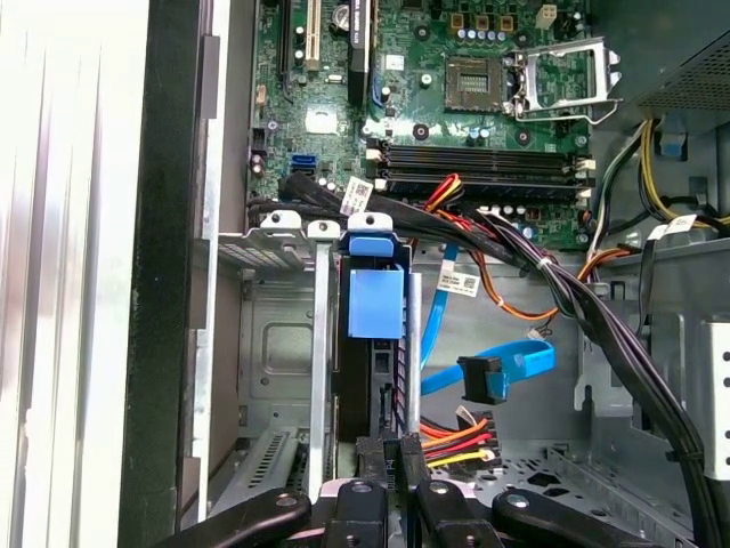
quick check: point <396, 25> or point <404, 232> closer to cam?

point <404, 232>

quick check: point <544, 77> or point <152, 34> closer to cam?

point <152, 34>

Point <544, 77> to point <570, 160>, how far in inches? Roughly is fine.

3in

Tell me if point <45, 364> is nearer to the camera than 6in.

nope

